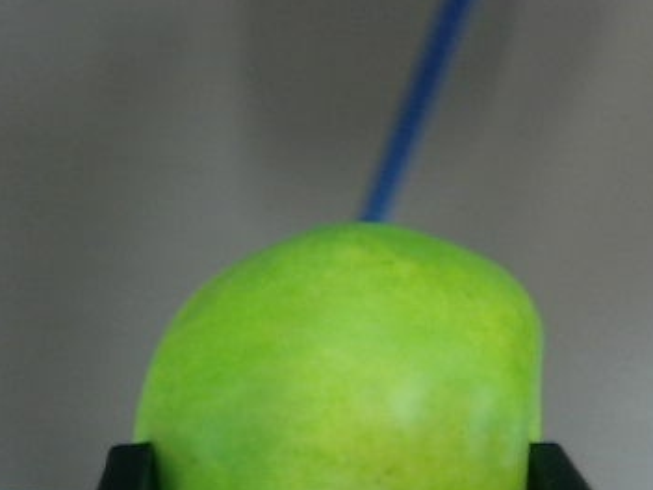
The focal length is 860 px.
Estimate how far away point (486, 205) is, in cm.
30.5
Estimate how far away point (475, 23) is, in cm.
28.3
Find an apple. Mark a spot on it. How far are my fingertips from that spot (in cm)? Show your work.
Where the fingertips would meet: at (333, 483), depth: about 16.0 cm
Apple: at (338, 411), depth: about 13.7 cm
Forward = object depth - fingertip depth = 13.7 - 16.0 = -2.3 cm
Right of the fingertips: about -0.1 cm
Down from the fingertips: about -2.0 cm
Total distance = sqrt(forward^2 + right^2 + down^2) = sqrt((-2.3)^2 + (-0.1)^2 + (-2.0)^2) = 3.0 cm
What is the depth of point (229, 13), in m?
0.263
